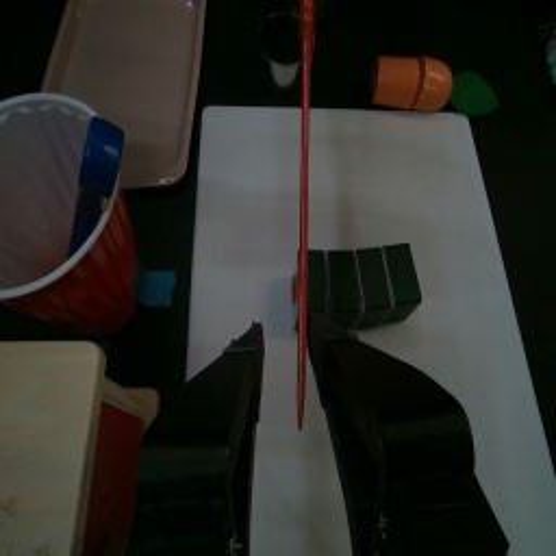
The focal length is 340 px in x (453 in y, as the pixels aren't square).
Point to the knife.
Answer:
[302, 196]

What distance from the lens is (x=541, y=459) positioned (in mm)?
251

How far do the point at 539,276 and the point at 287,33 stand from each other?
12.03 inches

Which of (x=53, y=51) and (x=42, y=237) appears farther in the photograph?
(x=53, y=51)

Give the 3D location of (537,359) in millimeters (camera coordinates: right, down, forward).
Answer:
(217, 47, 277)

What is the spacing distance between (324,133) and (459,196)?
0.459 ft

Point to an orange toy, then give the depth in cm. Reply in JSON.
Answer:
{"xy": [407, 81], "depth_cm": 33.5}

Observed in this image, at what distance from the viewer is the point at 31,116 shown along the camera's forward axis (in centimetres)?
20.6

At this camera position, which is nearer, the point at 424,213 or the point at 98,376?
the point at 98,376

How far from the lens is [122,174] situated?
12.18 inches

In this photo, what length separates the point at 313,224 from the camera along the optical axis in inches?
12.08

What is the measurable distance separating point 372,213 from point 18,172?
0.275 m

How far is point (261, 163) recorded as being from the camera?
1.067 ft

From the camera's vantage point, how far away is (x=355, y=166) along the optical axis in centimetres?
33.0

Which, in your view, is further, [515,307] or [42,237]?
[515,307]

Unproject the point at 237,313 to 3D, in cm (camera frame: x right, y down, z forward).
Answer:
(-3.3, 1.8, 27.6)

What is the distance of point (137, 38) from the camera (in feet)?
1.236

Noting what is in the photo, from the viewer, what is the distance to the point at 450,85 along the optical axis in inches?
13.25

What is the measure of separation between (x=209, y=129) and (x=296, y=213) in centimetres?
11.3
